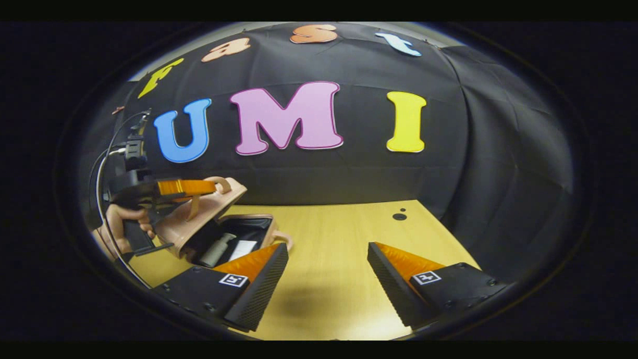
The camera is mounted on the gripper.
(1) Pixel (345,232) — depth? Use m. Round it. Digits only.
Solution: 0.48
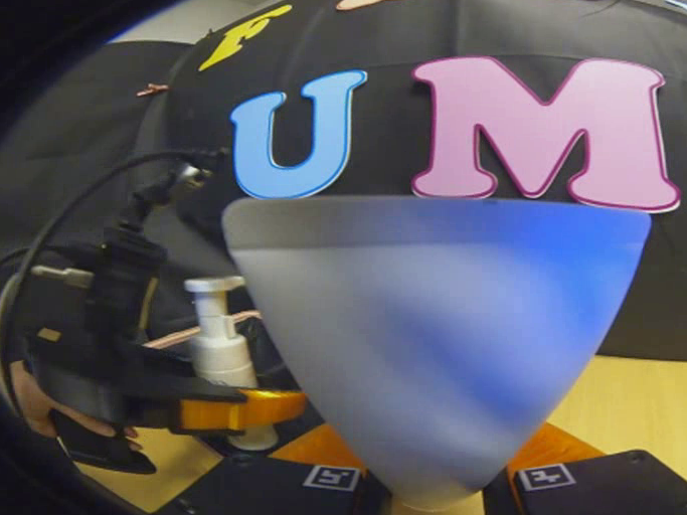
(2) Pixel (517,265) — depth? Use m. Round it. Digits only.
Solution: 0.04
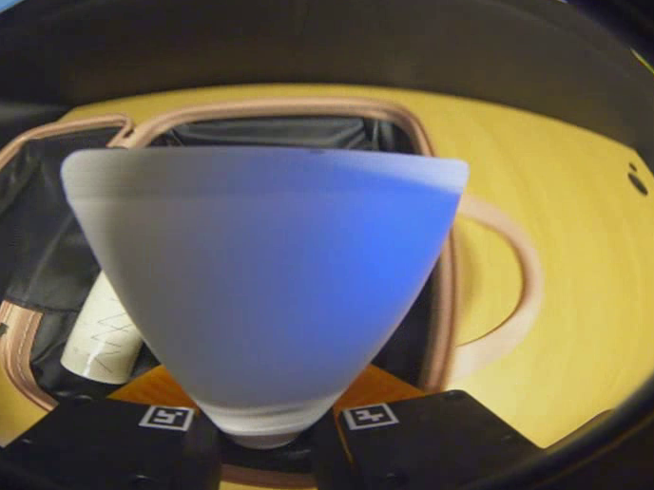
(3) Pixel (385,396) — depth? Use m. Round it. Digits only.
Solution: 0.09
